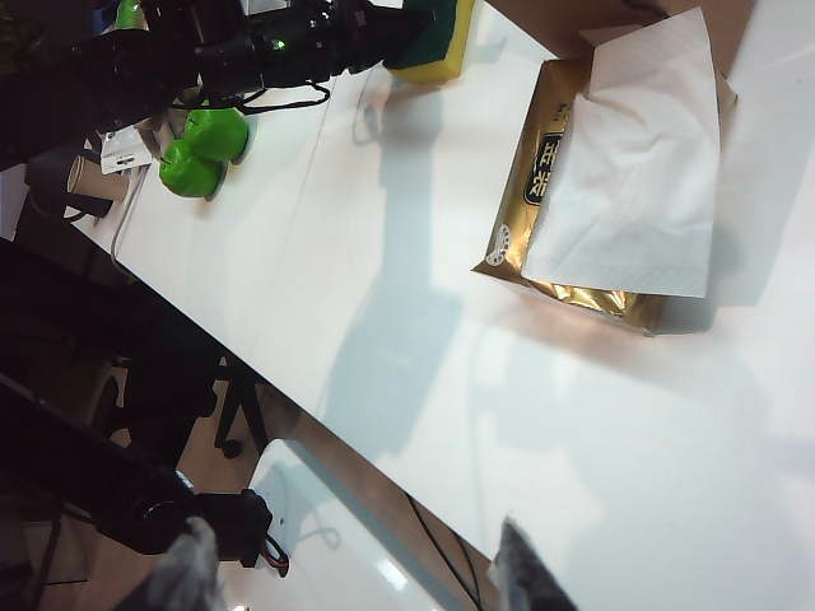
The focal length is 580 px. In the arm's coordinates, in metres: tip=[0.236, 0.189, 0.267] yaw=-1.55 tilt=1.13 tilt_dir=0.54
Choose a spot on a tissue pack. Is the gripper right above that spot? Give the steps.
Tissue pack: pixel (610, 190)
Where the gripper would land: (806, 530)
Gap right in the image ~ -0.039 m
Gap up in the image ~ 0.157 m
Image right, in the arm's axes = (cos(yaw), sin(yaw)) = (cos(-1.55), sin(-1.55)) = (0.021, -1.000)
Image up, in the arm's axes = (-sin(yaw), cos(yaw)) = (1.000, 0.021)
Move = gap right * image right + gap up * image up = -0.039 * (0.021, -1.000) + 0.157 * (1.000, 0.021) = (0.156, 0.042) m
Target = tip + move = (0.236, 0.189) + (0.156, 0.042) = (0.392, 0.231) m
Length of the move = sqrt(0.156**2 + 0.042**2) = 0.162 m
Lined up (within 0.02 m)? 0.162 >= 0.02, so no
